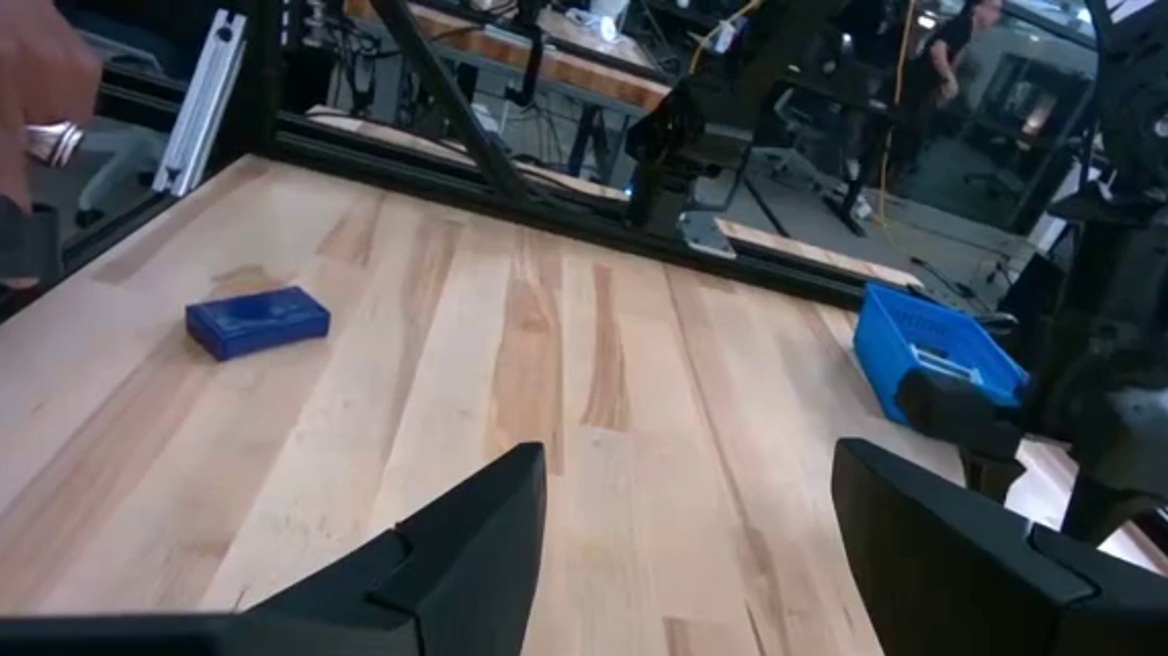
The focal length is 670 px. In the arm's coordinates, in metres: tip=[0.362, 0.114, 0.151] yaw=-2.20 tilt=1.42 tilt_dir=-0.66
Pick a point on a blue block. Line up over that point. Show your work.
Blue block: at (238, 326)
Going straight down, the gripper lands: below the picture
Error right in the picture ≈ -0.193 m
Error up in the picture ≈ 0.221 m
Picture right, in the arm's axes = (cos(yaw), sin(yaw)) = (cos(-2.20), sin(-2.20)) = (-0.589, -0.808)
Picture up, in the arm's axes = (-sin(yaw), cos(yaw)) = (0.808, -0.589)
Move = error right * picture right + error up * picture up = -0.193 * (-0.589, -0.808) + 0.221 * (0.808, -0.589) = (0.292, 0.026) m
Target = tip + move = (0.362, 0.114) + (0.292, 0.026) = (0.654, 0.140) m
Distance to move = sqrt(0.292^2 + 0.026^2) = 0.293 m
Lined up before the move (within 0.02 m)? 0.293 >= 0.02, so no
